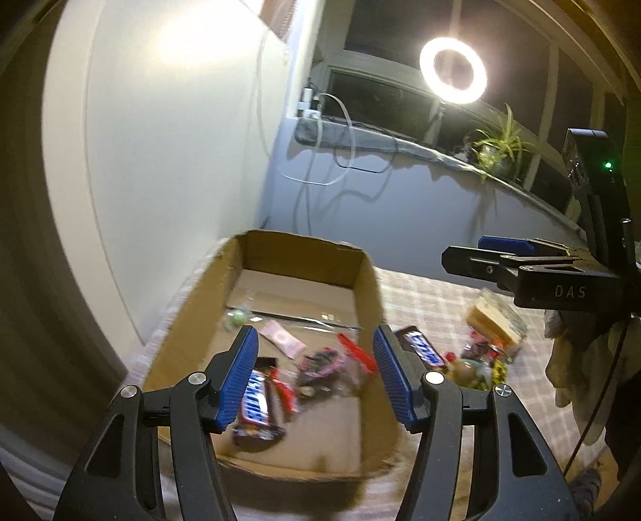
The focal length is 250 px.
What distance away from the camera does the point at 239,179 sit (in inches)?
17.14

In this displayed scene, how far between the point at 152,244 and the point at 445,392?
26.8 centimetres

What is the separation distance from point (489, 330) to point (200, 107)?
487 millimetres

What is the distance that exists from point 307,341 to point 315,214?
575 mm

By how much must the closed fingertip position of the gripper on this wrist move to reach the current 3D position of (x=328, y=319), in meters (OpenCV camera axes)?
(0.015, 0.026, 0.151)

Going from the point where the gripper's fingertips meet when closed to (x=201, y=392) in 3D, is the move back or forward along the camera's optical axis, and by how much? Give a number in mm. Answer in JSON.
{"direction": "back", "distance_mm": 67}

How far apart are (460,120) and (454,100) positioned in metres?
0.67

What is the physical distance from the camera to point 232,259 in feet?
0.95

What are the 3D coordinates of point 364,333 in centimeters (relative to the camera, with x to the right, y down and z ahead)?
(5.1, 7.1, 25.1)

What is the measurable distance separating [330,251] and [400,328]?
0.13 metres

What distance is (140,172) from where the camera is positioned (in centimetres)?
16.8

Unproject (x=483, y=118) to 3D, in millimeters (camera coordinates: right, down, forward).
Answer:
(1047, -922, 1067)

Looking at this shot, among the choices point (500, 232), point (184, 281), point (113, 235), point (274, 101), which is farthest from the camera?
point (500, 232)

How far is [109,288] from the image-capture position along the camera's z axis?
0.15 m

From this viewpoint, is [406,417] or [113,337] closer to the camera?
[406,417]

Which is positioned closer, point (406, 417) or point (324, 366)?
point (406, 417)

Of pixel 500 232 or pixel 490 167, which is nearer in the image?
pixel 490 167

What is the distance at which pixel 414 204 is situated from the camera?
0.72 meters

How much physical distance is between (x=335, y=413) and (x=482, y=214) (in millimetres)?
814

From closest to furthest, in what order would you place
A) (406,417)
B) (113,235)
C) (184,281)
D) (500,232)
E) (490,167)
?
(406,417) → (113,235) → (184,281) → (490,167) → (500,232)

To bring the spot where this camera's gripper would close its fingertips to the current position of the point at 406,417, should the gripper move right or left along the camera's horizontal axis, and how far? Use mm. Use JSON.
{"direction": "right", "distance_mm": 28}

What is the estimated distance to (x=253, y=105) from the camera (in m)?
0.38

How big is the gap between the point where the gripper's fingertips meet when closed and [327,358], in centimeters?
8.1

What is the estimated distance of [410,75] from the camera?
100.4 centimetres

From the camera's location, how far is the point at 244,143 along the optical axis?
1.332ft

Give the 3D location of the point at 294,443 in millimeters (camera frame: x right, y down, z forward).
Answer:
(-17, 140, 159)

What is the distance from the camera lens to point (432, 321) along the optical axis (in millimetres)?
312
